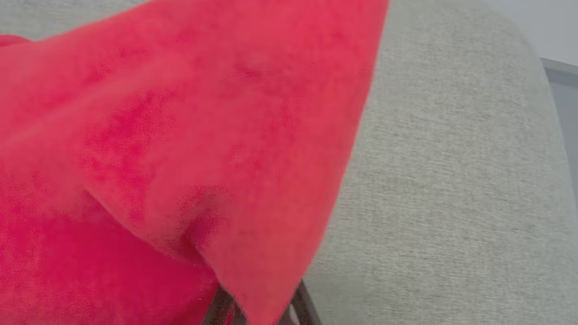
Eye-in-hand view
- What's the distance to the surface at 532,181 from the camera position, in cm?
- About 26.4 centimeters from the camera.
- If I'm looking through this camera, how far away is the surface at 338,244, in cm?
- That's 22.6 centimeters.
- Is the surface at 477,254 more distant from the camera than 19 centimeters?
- Yes.
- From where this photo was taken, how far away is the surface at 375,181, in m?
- Somewhere near 0.249 meters.
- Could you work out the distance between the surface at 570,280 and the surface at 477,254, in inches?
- Roughly 2.4 inches in a straight line.
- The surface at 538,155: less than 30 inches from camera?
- Yes.
